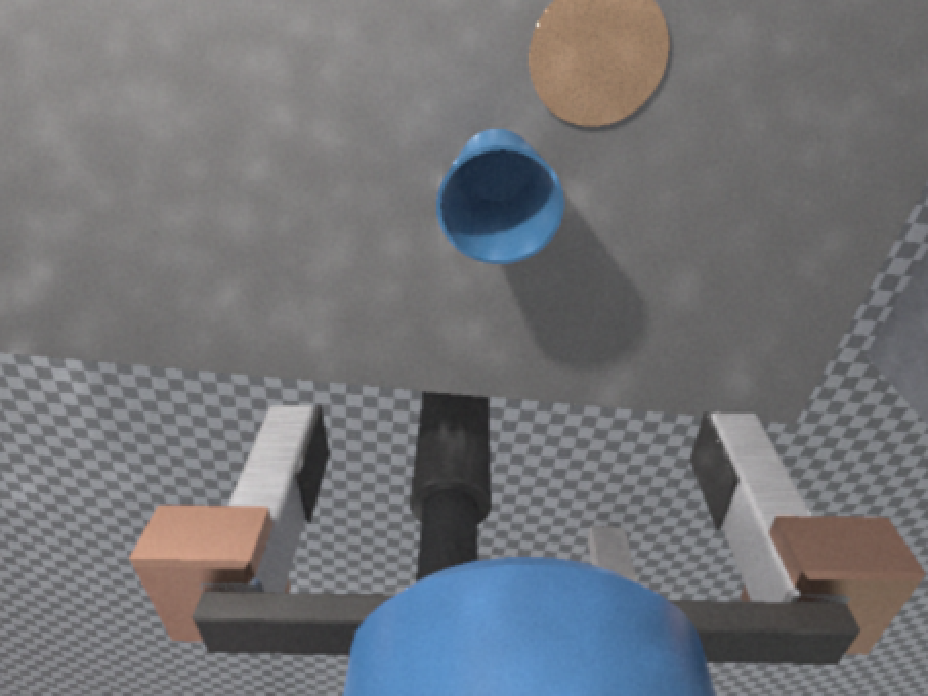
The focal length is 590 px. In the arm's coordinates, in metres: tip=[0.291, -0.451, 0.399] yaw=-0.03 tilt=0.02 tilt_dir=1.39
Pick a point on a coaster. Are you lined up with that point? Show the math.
Coaster: pixel (599, 52)
Spot straight below the gripper: (490, 110)
Error right in the picture ~ 0.075 m
Error up in the picture ~ 0.041 m
Picture right, in the arm's axes = (cos(yaw), sin(yaw)) = (cos(-0.03), sin(-0.03)) = (1.000, -0.030)
Picture up, in the arm's axes = (-sin(yaw), cos(yaw)) = (0.030, 1.000)
Move = error right * picture right + error up * picture up = 0.075 * (1.000, -0.030) + 0.041 * (0.030, 1.000) = (0.076, 0.039) m
Target = tip + move = (0.291, -0.451) + (0.076, 0.039) = (0.367, -0.412) m
Length of the move = sqrt(0.076**2 + 0.039**2) = 0.085 m
Lined up (within 0.02 m)? 0.085 >= 0.02, so no
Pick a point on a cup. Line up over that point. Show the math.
Cup: pixel (498, 199)
Spot straight below the gripper: (490, 110)
Error right in the picture ~ 0.009 m
Error up in the picture ~ -0.069 m
Picture right, in the arm's axes = (cos(yaw), sin(yaw)) = (cos(-0.03), sin(-0.03)) = (1.000, -0.030)
Picture up, in the arm's axes = (-sin(yaw), cos(yaw)) = (0.030, 1.000)
Move = error right * picture right + error up * picture up = 0.009 * (1.000, -0.030) + (-0.069) * (0.030, 1.000) = (0.007, -0.069) m
Target = tip + move = (0.291, -0.451) + (0.007, -0.069) = (0.298, -0.520) m
Length of the move = sqrt(0.007**2 + (-0.069)**2) = 0.069 m
Lined up to begin with (within 0.02 m)? 0.069 >= 0.02, so no
